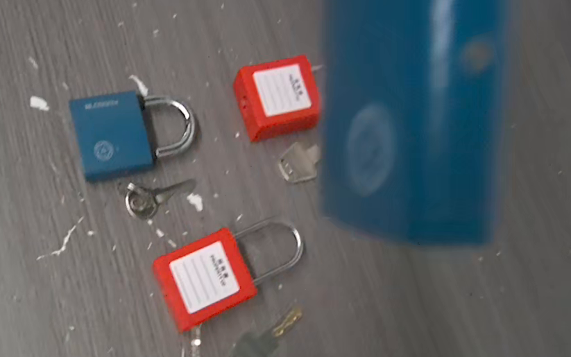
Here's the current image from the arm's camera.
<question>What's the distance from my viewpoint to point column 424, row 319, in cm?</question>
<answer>Roughly 30.0 cm</answer>
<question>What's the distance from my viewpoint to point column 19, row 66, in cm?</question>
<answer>Roughly 26.1 cm</answer>
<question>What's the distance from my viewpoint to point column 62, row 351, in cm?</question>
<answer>Roughly 21.9 cm</answer>
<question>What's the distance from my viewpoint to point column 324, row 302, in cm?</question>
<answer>Roughly 28.0 cm</answer>
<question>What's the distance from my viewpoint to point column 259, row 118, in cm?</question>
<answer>Roughly 28.3 cm</answer>
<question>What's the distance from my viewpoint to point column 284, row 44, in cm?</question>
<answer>Roughly 33.2 cm</answer>
